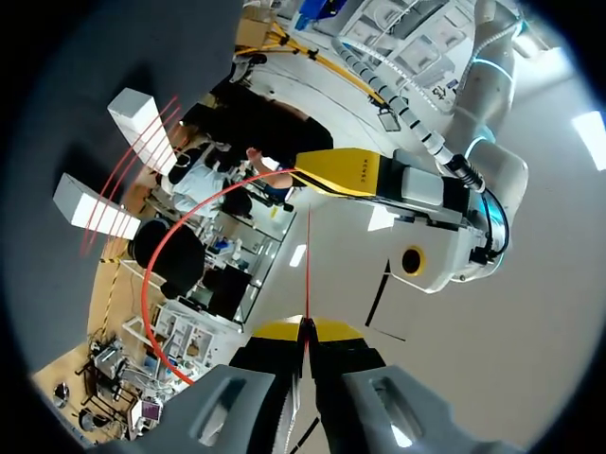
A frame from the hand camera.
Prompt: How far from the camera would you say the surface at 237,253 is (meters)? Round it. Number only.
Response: 3.1

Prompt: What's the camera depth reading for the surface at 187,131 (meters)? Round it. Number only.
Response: 1.7

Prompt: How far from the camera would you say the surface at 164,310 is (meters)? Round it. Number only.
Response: 3.3

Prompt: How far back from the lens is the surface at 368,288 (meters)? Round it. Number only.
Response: 2.1

